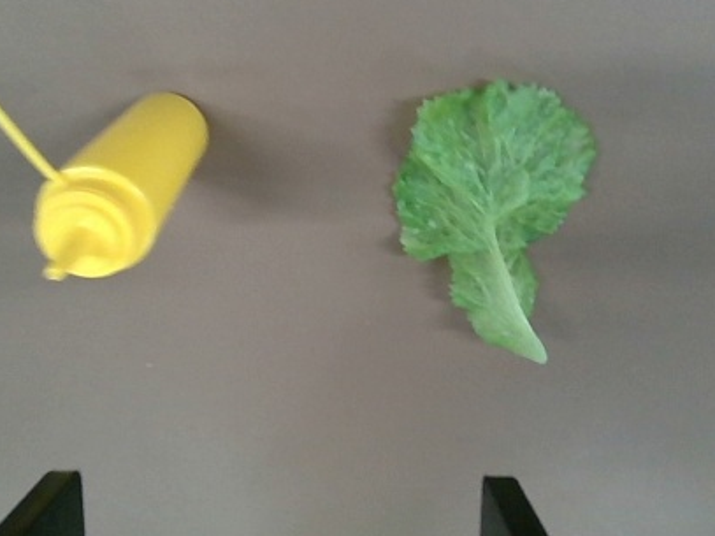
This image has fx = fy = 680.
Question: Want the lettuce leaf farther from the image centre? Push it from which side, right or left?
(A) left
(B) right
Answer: A

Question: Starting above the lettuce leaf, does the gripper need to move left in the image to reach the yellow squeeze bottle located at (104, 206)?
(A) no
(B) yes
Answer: B

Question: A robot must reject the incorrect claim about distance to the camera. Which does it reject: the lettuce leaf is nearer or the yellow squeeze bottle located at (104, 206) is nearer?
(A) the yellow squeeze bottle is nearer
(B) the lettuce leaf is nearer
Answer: B

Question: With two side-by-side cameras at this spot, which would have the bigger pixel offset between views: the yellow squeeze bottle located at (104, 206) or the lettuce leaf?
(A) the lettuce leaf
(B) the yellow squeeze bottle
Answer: B

